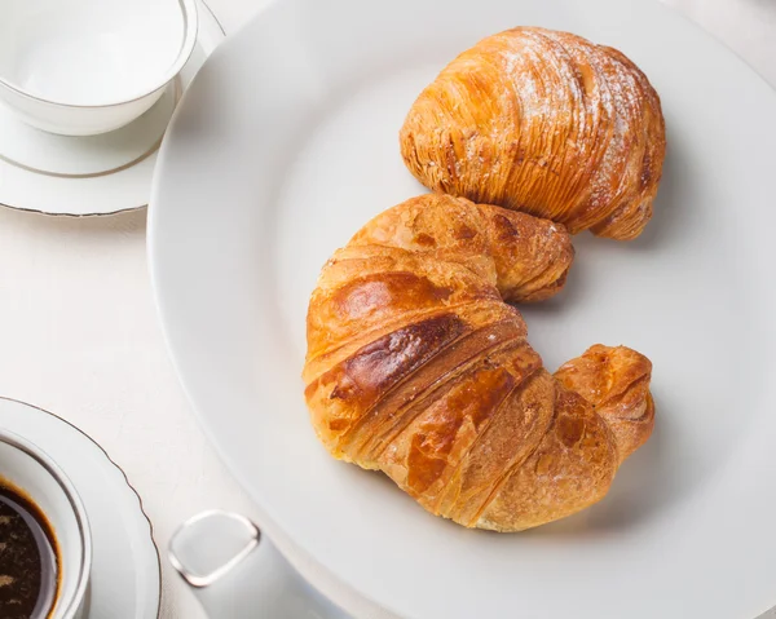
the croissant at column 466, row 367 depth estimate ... 522 mm
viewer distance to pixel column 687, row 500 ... 563 mm
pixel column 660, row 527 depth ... 554 mm
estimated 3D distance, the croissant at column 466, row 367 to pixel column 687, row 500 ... 114 mm
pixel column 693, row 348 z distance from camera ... 597 mm
